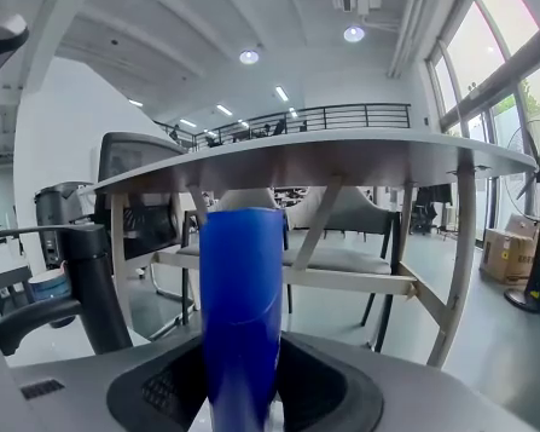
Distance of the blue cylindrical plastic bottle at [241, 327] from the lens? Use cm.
6.6 cm
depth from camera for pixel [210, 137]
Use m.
6.158 m
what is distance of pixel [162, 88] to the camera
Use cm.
500.7 cm
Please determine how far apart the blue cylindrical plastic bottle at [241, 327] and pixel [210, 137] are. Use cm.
705.0 cm
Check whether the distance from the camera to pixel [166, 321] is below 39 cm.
nope
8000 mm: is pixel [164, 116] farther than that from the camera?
nope
